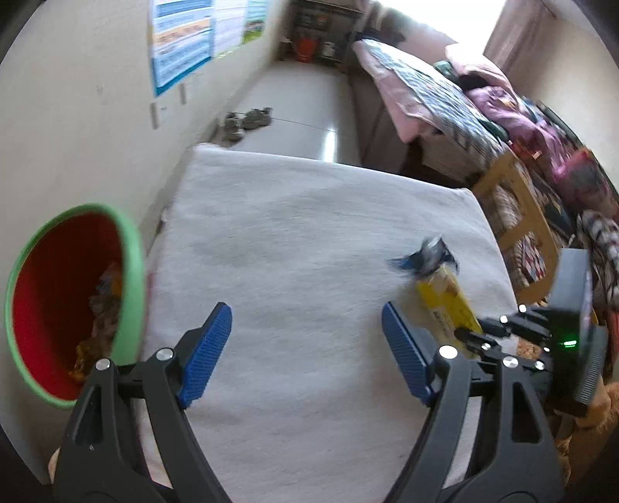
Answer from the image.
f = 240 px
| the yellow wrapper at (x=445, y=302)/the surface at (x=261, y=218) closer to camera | The yellow wrapper at (x=445, y=302). |
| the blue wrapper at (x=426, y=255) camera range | 253 mm. |
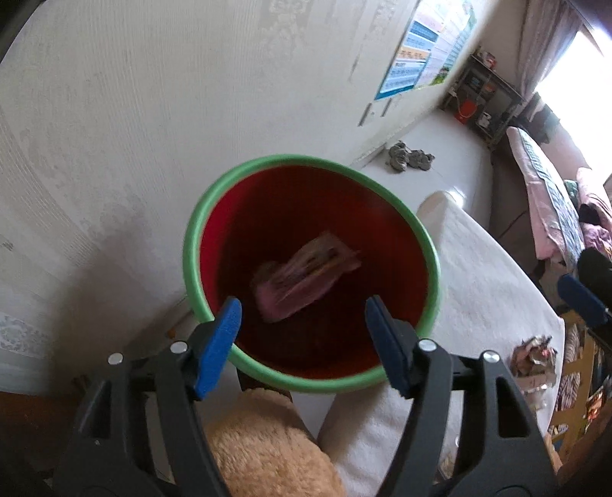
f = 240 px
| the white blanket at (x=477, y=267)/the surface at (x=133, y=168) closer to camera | The surface at (x=133, y=168). |
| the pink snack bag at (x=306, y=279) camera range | 283 mm. |
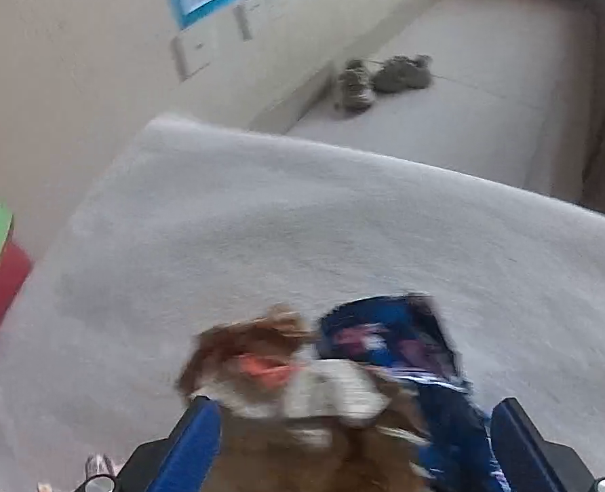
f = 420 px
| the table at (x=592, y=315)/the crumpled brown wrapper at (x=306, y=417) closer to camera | The crumpled brown wrapper. |
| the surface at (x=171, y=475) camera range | 79 mm. |
